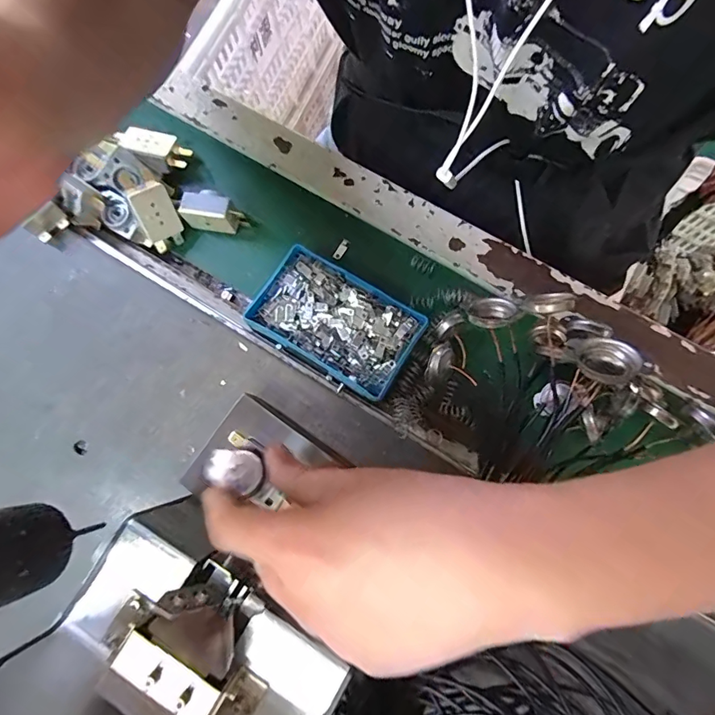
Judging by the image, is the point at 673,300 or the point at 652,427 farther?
the point at 673,300

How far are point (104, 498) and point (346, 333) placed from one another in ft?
0.635

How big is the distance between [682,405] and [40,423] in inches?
15.99

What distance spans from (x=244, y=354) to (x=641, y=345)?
0.287 m

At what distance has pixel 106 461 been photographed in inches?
12.05

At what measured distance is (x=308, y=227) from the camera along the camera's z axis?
0.359m

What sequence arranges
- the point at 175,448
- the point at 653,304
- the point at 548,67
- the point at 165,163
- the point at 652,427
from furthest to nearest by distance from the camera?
the point at 653,304 → the point at 165,163 → the point at 175,448 → the point at 652,427 → the point at 548,67

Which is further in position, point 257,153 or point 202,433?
point 257,153

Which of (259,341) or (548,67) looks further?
(259,341)

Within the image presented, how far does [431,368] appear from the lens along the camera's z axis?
312 millimetres

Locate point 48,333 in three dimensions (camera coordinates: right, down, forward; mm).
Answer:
(-207, -16, 309)

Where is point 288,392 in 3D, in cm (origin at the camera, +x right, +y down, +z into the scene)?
(-4.7, 2.3, 30.9)

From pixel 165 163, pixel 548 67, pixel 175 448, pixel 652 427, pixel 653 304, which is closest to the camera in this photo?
pixel 548 67

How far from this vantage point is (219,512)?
0.206 m

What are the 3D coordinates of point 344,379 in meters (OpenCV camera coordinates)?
(-0.009, 0.015, 0.318)

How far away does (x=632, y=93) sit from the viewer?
217 mm

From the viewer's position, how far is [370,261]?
35.2 centimetres

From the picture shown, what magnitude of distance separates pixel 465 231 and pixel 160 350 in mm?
242

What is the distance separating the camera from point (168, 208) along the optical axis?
0.342m

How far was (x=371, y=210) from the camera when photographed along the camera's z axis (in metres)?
0.358

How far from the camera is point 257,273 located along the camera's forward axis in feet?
1.170

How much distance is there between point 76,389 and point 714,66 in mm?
394

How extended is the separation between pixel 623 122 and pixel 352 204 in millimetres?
193
